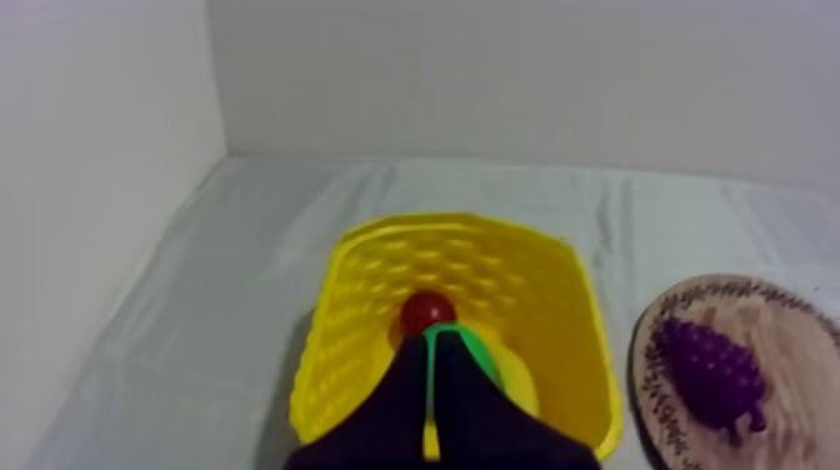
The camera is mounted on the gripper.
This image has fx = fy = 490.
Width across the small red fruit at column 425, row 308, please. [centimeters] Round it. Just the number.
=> 4
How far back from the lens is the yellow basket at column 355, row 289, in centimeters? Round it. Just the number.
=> 39
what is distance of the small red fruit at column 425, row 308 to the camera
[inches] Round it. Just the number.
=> 16
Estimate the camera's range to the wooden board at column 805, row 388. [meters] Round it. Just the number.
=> 0.36
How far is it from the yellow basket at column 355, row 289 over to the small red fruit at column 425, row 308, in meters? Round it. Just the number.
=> 0.06
